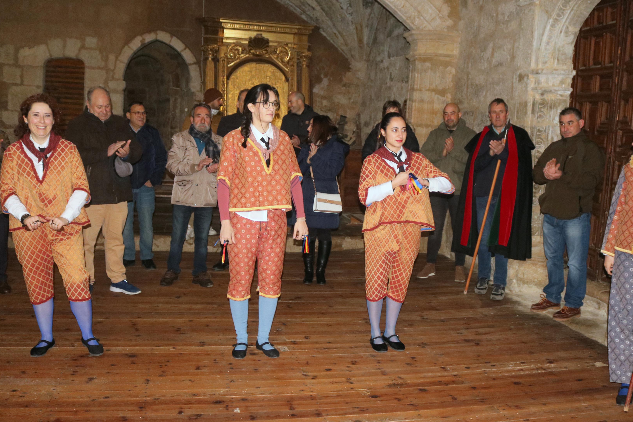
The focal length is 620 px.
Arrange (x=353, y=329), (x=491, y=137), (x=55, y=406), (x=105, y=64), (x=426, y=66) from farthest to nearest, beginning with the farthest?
(x=105, y=64) → (x=426, y=66) → (x=491, y=137) → (x=353, y=329) → (x=55, y=406)

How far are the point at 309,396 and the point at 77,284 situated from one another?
5.01ft

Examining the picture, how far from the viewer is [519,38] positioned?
227 inches

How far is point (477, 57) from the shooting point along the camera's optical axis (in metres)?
6.63

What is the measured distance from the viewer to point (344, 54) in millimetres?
11586

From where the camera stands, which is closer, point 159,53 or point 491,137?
point 491,137

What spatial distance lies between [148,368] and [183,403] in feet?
1.72

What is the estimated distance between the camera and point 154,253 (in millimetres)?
6676

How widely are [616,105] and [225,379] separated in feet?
12.2

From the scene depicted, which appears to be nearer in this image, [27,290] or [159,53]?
[27,290]

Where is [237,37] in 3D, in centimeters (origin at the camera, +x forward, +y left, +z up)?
(1111, 140, 309)

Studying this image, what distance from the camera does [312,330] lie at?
14.5 feet

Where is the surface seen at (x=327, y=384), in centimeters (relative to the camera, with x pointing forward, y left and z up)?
(351, -6, -99)

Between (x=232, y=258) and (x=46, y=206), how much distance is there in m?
1.11

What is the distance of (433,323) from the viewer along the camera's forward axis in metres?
4.66

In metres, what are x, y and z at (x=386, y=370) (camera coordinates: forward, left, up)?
(3.73, -0.43, -0.97)

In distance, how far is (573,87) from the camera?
5544 mm

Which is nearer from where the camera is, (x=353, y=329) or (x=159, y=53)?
(x=353, y=329)

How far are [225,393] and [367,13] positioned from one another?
8.41 m

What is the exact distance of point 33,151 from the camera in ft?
11.8

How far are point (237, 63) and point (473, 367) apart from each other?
8514 millimetres

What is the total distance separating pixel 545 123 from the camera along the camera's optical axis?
5.53 meters

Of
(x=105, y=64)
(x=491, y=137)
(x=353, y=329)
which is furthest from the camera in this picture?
(x=105, y=64)
